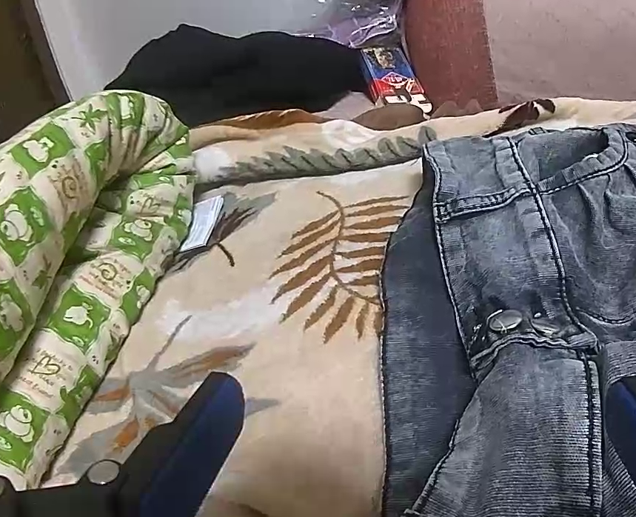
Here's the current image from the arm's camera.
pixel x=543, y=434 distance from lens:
13 cm
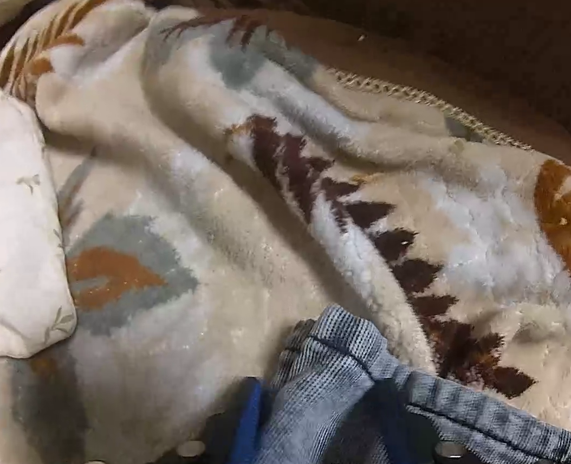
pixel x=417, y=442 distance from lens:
7 cm
